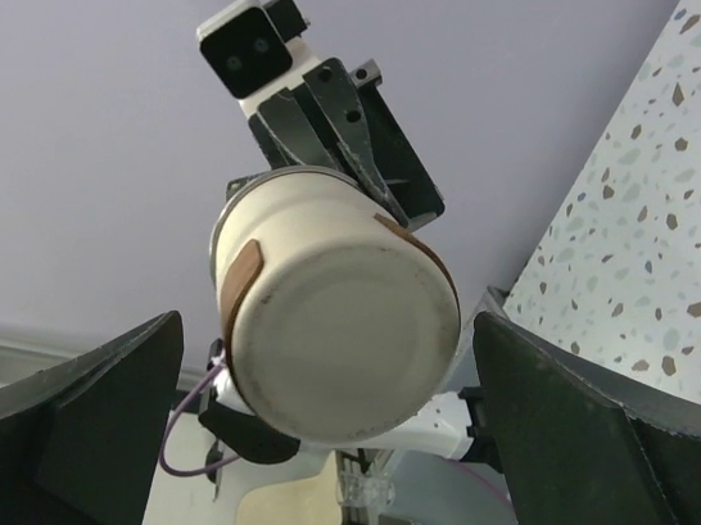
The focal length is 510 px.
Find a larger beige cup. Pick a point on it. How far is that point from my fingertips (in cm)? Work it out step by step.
Where the fingertips would meet: pixel (327, 321), depth ≈ 14.9 cm
Larger beige cup: pixel (338, 304), depth ≈ 12.9 cm
Ahead = object depth - fingertip depth = 12.9 - 14.9 = -2.0 cm
Right of the fingertips ≈ 0.3 cm
Down from the fingertips ≈ -0.7 cm
Straight-line distance = sqrt(ahead^2 + right^2 + down^2) = sqrt((-2.0)^2 + 0.3^2 + (-0.7)^2) = 2.1 cm
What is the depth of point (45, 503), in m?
0.077
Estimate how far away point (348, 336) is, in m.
0.134
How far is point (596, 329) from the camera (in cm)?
63.2
